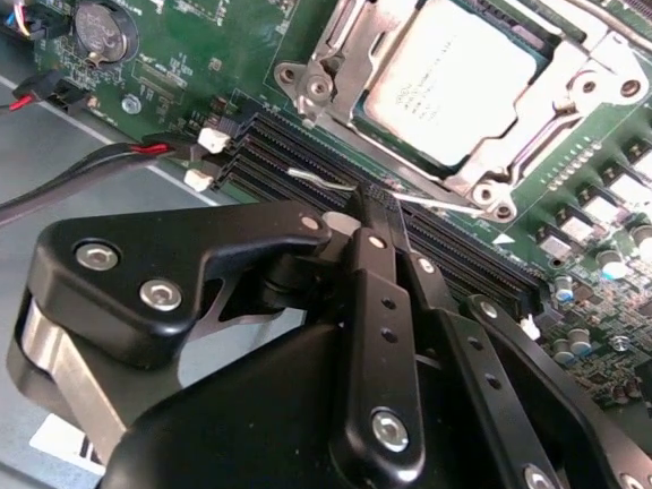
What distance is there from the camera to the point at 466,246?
177 mm

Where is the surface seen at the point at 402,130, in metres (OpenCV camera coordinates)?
(0.026, -0.038, 0.149)

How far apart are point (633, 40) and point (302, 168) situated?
11.2 centimetres

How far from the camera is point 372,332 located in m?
0.08

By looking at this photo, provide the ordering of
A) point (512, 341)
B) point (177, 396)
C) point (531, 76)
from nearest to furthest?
point (177, 396) < point (512, 341) < point (531, 76)

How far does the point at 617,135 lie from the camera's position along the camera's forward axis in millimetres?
140

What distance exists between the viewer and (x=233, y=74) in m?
0.16

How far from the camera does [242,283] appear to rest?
11.1 cm

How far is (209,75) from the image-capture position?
16.5cm

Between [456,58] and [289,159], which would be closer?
[456,58]

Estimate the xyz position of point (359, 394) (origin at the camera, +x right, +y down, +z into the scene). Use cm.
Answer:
(0.5, 2.3, 6.8)

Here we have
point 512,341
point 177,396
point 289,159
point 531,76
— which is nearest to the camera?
point 177,396

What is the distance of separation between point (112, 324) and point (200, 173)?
0.369ft

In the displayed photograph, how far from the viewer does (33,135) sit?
0.580ft

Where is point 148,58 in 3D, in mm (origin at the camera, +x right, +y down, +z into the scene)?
(-66, -70, 168)

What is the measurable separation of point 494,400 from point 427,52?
0.10m

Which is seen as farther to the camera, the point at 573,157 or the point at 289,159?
the point at 289,159

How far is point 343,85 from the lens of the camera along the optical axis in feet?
0.48

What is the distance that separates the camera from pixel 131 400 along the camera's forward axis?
0.07m

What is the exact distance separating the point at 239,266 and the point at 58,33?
0.430 ft

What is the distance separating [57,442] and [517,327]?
121mm

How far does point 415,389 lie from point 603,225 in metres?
0.12
